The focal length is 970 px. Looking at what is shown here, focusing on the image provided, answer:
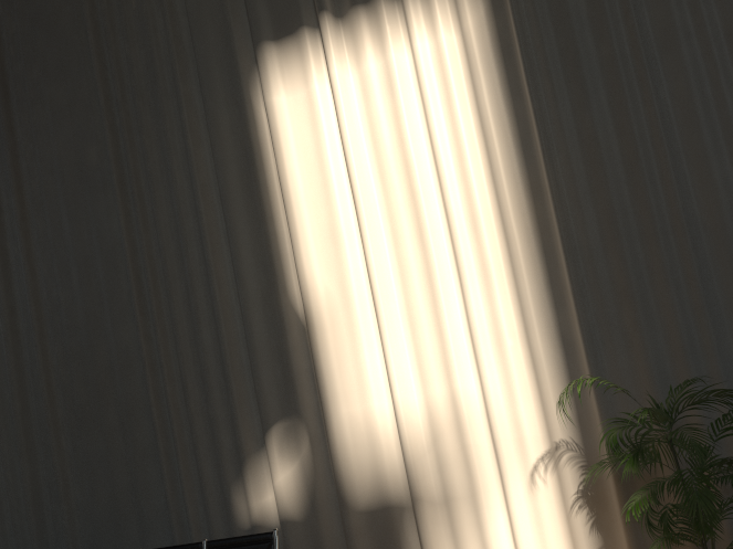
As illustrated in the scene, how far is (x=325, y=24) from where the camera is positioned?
734 centimetres

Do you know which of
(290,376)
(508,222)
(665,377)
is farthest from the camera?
(290,376)

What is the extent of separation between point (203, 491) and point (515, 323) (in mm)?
2842

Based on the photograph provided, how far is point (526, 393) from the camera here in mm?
6567

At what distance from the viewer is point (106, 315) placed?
26.7 ft

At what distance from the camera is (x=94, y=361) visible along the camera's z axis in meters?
8.14

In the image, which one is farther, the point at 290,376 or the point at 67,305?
the point at 67,305

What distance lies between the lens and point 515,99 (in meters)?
6.78

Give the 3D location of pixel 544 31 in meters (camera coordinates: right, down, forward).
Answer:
(1.17, -1.60, 6.71)

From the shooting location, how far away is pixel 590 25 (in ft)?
21.6

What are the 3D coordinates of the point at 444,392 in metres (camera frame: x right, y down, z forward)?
(0.55, 0.83, 6.80)

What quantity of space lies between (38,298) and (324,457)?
3.11m

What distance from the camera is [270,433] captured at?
732cm

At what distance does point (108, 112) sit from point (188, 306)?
6.01 ft

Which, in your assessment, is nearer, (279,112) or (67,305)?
(279,112)

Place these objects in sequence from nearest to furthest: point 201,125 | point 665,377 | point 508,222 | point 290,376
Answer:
point 665,377
point 508,222
point 290,376
point 201,125

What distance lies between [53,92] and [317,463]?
4.05 meters

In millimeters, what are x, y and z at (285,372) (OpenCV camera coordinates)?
(-614, 748, 7331)

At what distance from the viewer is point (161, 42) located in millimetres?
8097

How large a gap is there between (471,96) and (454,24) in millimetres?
529

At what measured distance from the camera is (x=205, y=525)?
25.0 ft

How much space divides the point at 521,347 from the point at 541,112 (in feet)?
5.12

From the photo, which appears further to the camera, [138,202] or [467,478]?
[138,202]
